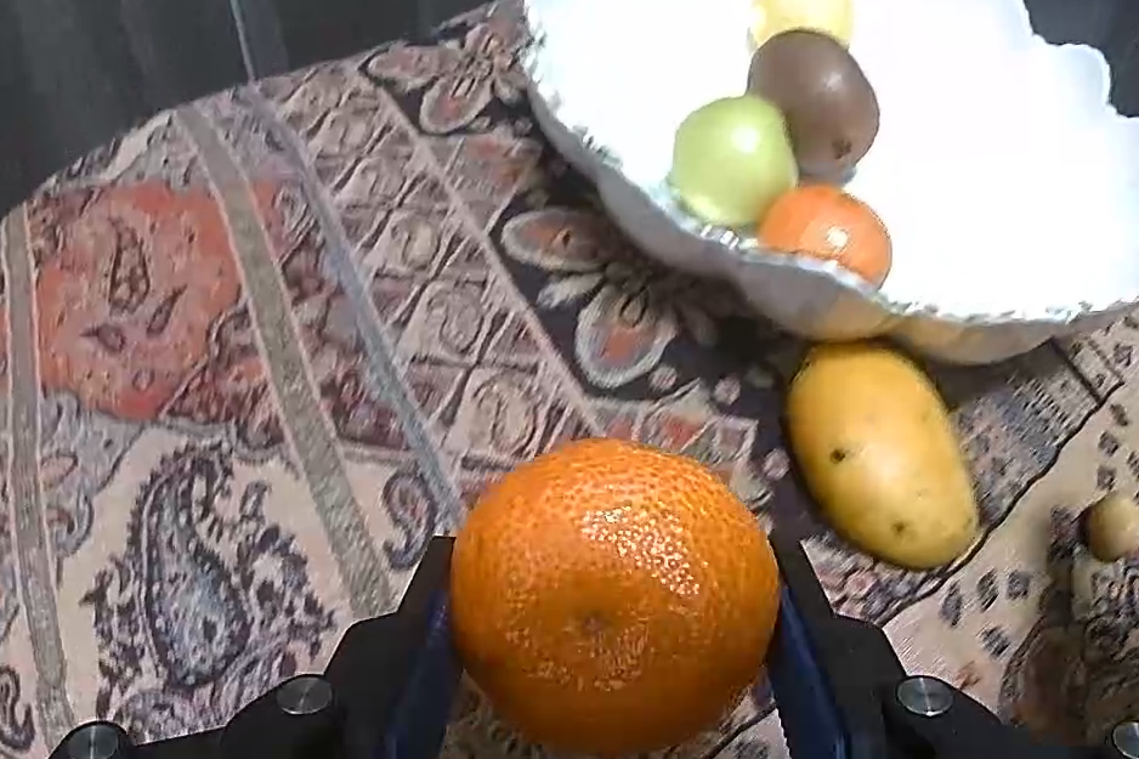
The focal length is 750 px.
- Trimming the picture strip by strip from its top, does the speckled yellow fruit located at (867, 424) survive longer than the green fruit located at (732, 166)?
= yes
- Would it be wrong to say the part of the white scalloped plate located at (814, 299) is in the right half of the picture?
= no
